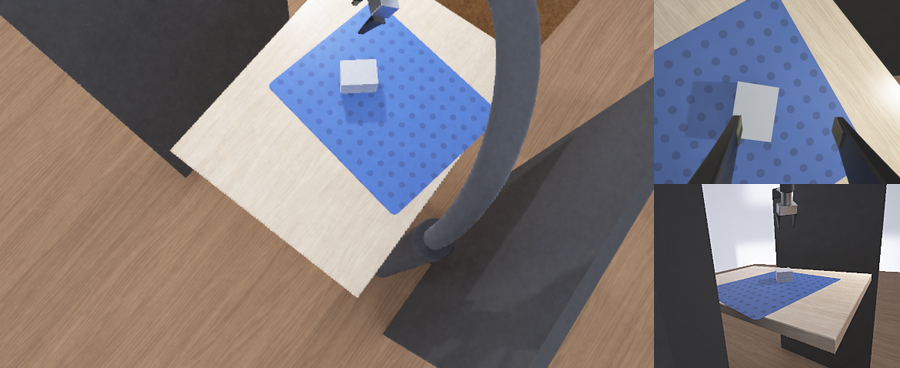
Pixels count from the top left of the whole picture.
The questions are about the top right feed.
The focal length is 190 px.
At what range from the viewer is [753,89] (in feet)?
0.928

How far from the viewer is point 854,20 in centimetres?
77.2

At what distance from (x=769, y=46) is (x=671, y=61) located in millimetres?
166

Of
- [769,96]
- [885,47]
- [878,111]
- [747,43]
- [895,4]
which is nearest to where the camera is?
[769,96]

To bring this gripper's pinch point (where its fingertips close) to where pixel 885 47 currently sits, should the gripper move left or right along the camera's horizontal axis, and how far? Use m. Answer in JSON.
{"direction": "right", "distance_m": 0.416}

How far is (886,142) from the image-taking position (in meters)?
0.352

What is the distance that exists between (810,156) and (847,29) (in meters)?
0.238

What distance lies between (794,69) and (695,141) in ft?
0.687

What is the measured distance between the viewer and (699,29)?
1.034ft

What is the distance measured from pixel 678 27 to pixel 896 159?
1.497ft

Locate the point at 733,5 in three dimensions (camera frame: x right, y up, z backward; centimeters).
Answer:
(-7.5, 14.8, -32.1)

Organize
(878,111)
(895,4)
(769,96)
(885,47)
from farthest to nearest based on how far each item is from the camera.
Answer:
(885,47)
(895,4)
(878,111)
(769,96)

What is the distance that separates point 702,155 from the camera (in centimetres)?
31.8

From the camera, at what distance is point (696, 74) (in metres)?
0.316

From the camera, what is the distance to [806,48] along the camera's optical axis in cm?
33.4

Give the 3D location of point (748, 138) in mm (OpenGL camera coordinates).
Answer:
(-43, -70, -283)

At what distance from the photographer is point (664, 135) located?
0.311 meters

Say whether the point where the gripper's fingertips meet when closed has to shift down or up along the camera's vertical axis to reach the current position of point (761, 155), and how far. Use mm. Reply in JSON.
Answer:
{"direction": "down", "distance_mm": 91}

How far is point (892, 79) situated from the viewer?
0.352 meters

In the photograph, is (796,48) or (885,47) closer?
(796,48)

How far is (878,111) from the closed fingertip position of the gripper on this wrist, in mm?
297

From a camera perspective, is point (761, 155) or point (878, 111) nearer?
point (761, 155)

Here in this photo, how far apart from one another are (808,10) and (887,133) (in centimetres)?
27.1

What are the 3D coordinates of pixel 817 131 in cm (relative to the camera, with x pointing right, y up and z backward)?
(7.2, -7.0, -33.8)

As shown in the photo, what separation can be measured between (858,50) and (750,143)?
256mm

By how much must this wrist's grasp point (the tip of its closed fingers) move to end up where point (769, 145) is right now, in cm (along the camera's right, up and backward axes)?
(-1.9, -7.4, -21.3)
